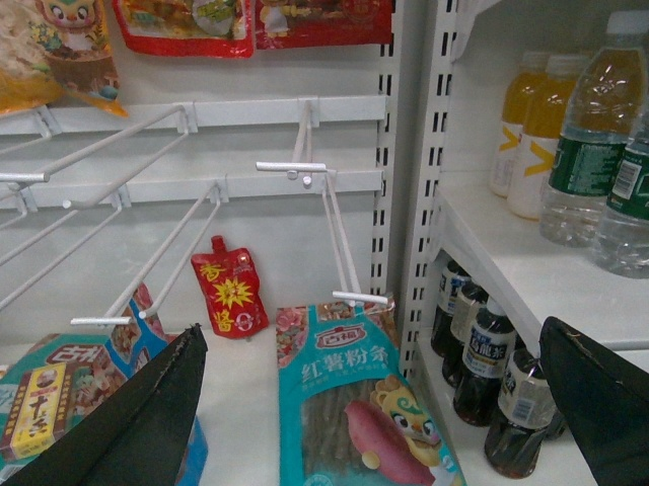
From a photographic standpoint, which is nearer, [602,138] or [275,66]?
[602,138]

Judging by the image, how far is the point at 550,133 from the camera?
441 mm

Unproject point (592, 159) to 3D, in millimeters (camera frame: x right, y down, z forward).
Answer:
(247, -93, 386)

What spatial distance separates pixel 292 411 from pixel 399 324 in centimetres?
30.8

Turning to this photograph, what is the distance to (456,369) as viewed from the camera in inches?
24.78

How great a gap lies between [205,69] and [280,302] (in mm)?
371

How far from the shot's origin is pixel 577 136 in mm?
388

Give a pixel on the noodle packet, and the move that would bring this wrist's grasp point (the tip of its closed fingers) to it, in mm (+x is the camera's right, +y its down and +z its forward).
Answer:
(359, 405), offset (21, 159, 391)

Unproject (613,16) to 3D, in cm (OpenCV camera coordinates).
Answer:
(24.3, -21.1, 35.3)

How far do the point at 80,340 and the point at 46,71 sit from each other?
11.31 inches

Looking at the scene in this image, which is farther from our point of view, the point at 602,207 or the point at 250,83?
the point at 250,83

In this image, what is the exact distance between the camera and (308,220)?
61.6cm

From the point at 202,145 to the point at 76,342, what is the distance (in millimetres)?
282

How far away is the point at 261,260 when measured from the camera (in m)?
0.64

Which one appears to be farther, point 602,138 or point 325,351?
point 325,351

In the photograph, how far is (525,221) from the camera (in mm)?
496

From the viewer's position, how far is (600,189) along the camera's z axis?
0.40 metres

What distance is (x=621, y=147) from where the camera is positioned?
372mm
